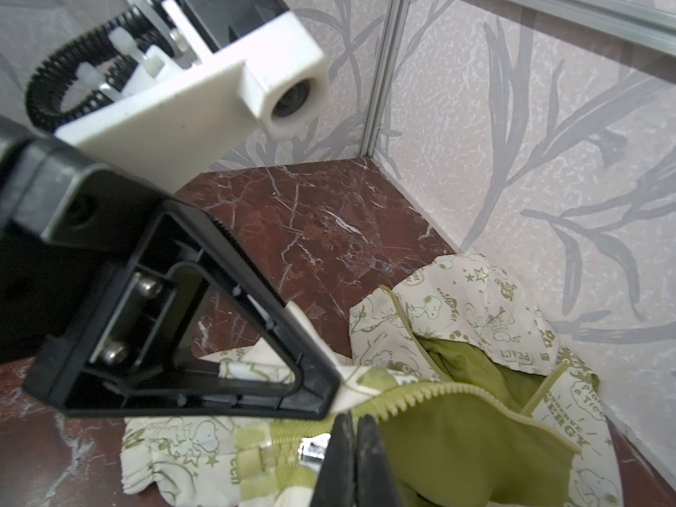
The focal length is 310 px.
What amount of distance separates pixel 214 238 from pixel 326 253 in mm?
454

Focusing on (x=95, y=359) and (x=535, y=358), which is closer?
(x=95, y=359)

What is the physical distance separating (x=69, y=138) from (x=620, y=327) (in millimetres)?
600

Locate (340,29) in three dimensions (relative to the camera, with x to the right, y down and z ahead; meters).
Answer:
(0.006, -0.448, 0.658)

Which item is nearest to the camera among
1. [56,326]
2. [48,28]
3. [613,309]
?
[56,326]

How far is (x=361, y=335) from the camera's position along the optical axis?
0.430 m

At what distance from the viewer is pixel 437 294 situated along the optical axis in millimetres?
466

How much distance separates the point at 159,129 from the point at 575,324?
59.2 cm

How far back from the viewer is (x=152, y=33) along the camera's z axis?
0.381 ft

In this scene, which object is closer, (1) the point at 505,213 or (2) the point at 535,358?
(2) the point at 535,358

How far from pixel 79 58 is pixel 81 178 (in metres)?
0.076

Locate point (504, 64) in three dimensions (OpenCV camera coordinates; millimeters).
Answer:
(277, -293, 499)

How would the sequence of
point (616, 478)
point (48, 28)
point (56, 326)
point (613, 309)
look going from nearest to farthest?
point (56, 326)
point (616, 478)
point (613, 309)
point (48, 28)

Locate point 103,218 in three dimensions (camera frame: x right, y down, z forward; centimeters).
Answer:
(-5.9, -0.8, 8.1)

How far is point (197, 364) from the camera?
12.0cm

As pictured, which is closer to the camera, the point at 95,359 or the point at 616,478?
the point at 95,359

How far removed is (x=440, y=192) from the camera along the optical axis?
67.9 cm

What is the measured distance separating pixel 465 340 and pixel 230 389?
38.5 centimetres

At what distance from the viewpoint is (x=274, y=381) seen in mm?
109

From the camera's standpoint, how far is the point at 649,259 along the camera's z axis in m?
0.383

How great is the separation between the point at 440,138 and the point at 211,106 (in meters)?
0.627

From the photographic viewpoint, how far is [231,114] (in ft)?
0.392

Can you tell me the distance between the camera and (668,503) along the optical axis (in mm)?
356
